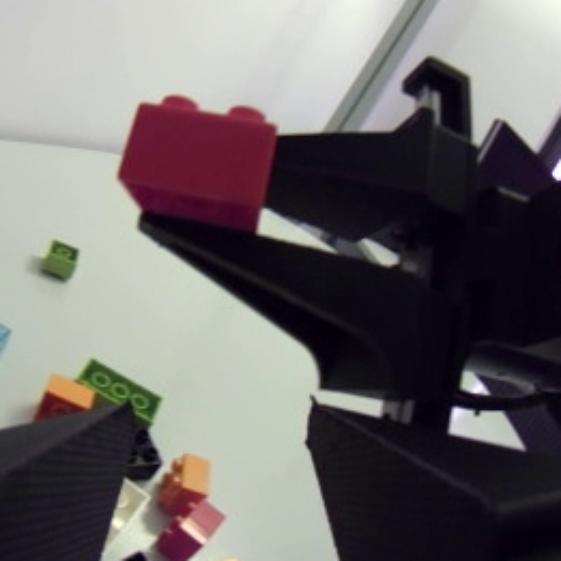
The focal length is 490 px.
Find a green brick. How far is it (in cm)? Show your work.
Position in the image: (99, 377)
Edge pixels: (83, 367), (155, 411)
Span in pixels = √((155 - 83)² + (411 - 367)²) = 84 px
True span ≈ 6.2 cm
Depth = focal length · true span / span in pixels = 490 · 6.2 / 84 = 36.2 cm
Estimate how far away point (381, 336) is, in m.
0.12
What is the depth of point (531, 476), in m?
0.06
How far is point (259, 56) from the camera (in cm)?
101.9
